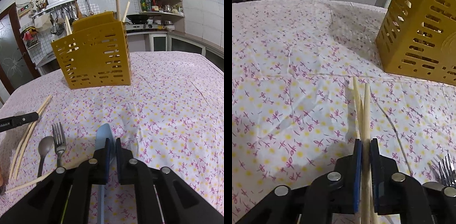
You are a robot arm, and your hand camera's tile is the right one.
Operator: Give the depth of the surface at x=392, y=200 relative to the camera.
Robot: I'd say 6.6 cm.
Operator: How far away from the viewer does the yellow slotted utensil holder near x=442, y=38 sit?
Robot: 15.2 cm, roughly.
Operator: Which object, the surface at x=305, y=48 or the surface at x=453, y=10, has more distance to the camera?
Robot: Probably the surface at x=305, y=48.
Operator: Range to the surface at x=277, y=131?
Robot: About 13.1 cm.
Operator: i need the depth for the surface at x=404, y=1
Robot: About 14.9 cm.
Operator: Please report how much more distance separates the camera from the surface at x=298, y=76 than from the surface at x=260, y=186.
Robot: Around 5.7 cm deeper.
